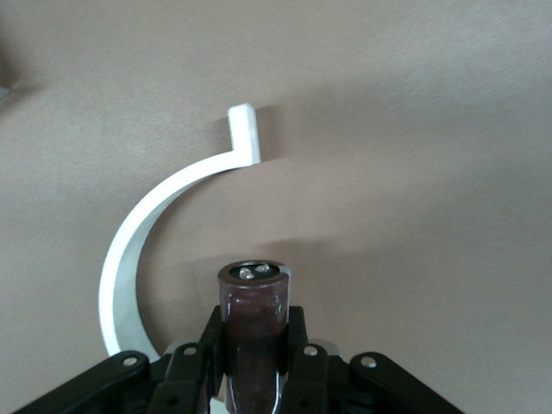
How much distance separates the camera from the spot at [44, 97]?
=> Roughly 16.0 centimeters.
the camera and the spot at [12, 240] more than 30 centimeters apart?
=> No.
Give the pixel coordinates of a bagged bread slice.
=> Can't see any bagged bread slice.
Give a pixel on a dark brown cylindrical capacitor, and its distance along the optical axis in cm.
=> [253, 336], 12.8 centimeters
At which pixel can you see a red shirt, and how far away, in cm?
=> Not in this picture.
